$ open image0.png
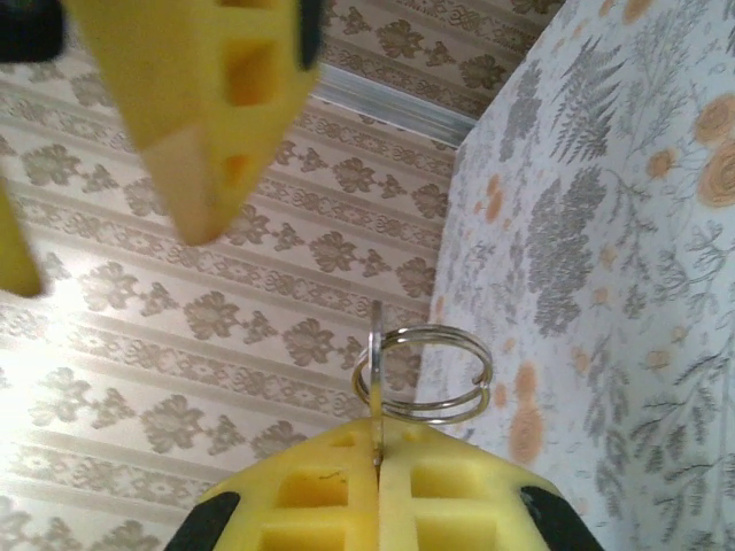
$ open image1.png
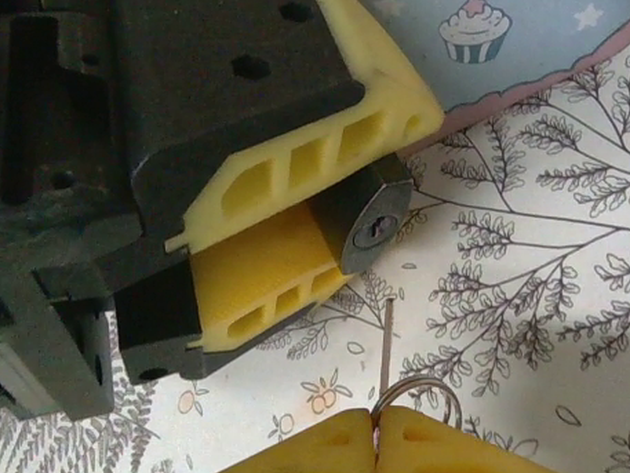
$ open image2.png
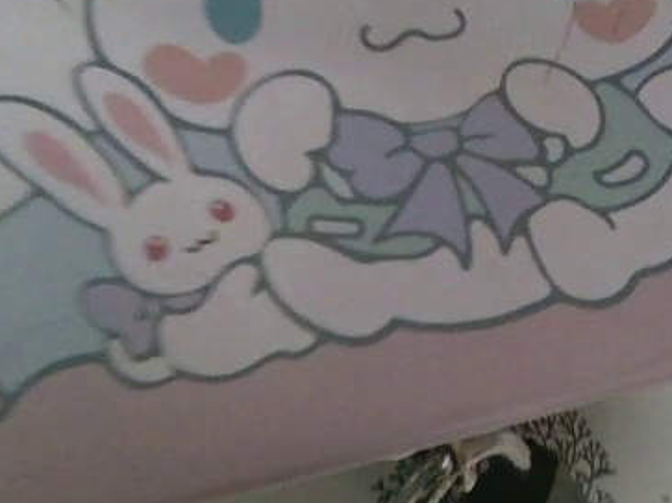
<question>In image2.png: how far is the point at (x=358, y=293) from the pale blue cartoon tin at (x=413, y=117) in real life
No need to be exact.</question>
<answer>The direct distance between the pale blue cartoon tin at (x=413, y=117) and the point at (x=358, y=293) works out to 19mm.</answer>
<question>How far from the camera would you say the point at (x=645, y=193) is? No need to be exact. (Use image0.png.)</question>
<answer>The camera sees the point at (x=645, y=193) at a depth of 292mm.</answer>
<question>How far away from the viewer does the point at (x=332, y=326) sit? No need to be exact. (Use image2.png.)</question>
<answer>From where the picture was taken, the point at (x=332, y=326) is about 65mm away.</answer>
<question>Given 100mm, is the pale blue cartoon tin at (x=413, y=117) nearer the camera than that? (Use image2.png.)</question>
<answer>Yes.</answer>
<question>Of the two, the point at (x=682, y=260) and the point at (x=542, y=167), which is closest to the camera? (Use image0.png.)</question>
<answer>Of the point at (x=682, y=260) and the point at (x=542, y=167), the lower depth value goes to the point at (x=682, y=260).</answer>
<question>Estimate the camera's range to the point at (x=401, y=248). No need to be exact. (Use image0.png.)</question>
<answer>The point at (x=401, y=248) sits 704mm from the camera.</answer>
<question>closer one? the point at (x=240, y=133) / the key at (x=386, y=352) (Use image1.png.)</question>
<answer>Comparing the point at (x=240, y=133) with the key at (x=386, y=352), the nearer to the camera is the point at (x=240, y=133).</answer>
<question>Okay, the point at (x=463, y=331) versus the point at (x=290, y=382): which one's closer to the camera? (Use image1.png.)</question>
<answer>Of the point at (x=290, y=382) and the point at (x=463, y=331), the one nearer the lens is the point at (x=463, y=331).</answer>
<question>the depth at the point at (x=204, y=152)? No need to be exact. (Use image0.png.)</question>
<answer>Relative to the camera, the point at (x=204, y=152) sits at a depth of 70mm.</answer>
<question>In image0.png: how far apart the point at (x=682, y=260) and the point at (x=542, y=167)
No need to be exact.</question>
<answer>The actual distance between the point at (x=682, y=260) and the point at (x=542, y=167) is close to 220mm.</answer>
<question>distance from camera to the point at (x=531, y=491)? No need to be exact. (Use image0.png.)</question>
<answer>The depth at the point at (x=531, y=491) is 62mm.</answer>
